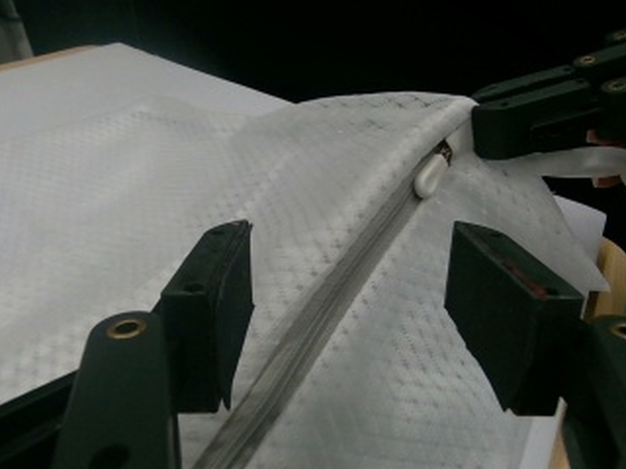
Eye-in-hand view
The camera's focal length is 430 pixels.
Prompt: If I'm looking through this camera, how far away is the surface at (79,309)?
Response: 19.5 centimeters.

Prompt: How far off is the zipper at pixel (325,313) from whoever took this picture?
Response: 13.8 centimeters.

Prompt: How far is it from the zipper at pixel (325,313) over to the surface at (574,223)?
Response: 23.3 centimeters.

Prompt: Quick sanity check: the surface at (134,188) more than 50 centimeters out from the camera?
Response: No.

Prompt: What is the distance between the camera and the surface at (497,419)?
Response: 16.5 centimeters.

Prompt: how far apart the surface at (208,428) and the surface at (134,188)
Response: 20.9 centimeters.

